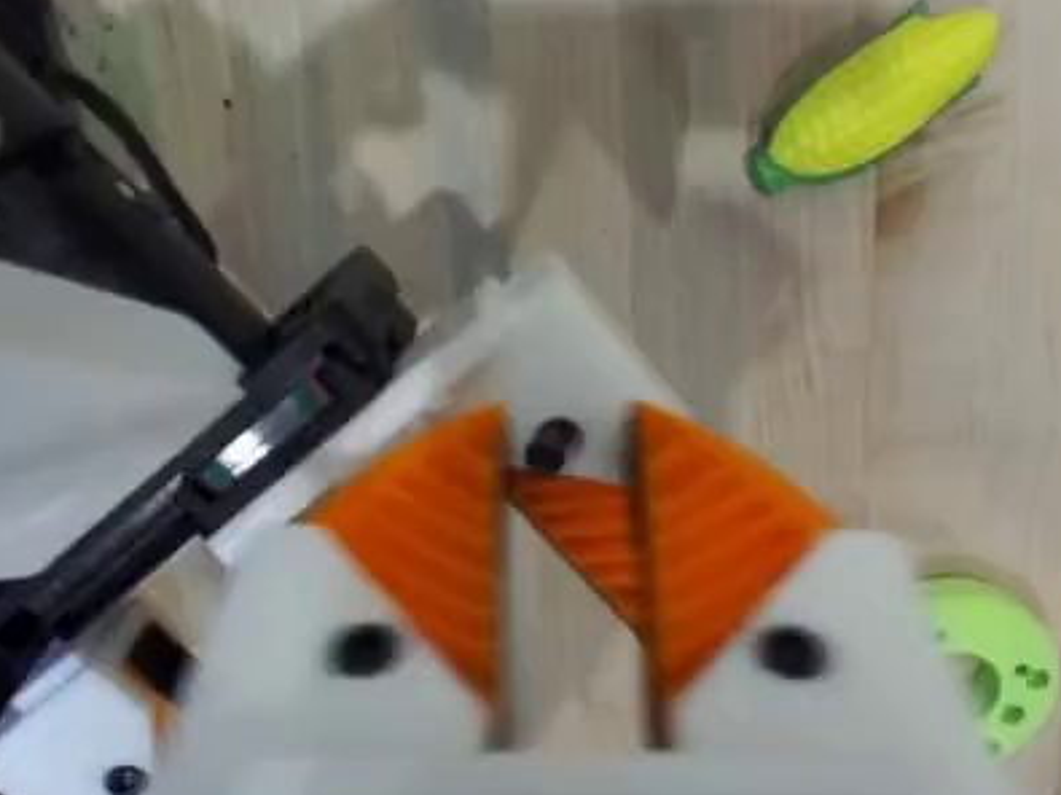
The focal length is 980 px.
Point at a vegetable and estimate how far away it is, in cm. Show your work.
Position in the image: (882, 92)
Opposite edges: (753, 181), (994, 16)
Apparent size = sqrt((994 - 753)^2 + (181 - 16)^2) = 292 px
True size: about 9.4 cm
Distance = focal length * true size / apparent size = 980 * 9.4 / 292 = 31.5 cm
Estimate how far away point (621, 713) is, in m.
0.437
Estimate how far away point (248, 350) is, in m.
0.191
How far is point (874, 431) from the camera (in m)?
0.394
